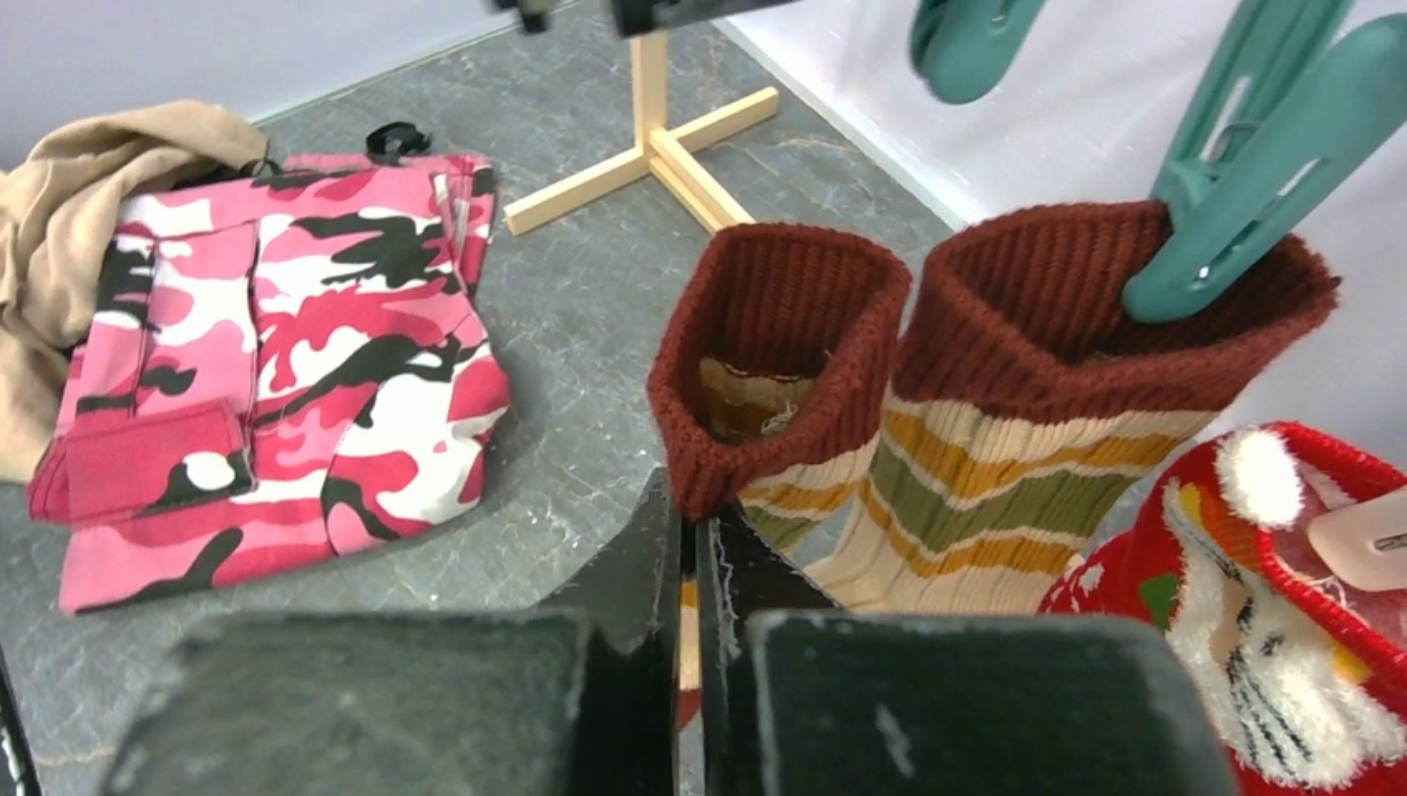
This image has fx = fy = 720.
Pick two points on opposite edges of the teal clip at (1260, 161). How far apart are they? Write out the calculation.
Real size ≈ 2.7 cm
Edge pixels: (1181, 123), (1327, 194)
Size in the image = √((1327 − 1181)² + (194 − 123)²) = 162 px
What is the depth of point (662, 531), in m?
0.106
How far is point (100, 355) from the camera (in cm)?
44.9
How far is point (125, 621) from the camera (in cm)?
42.0
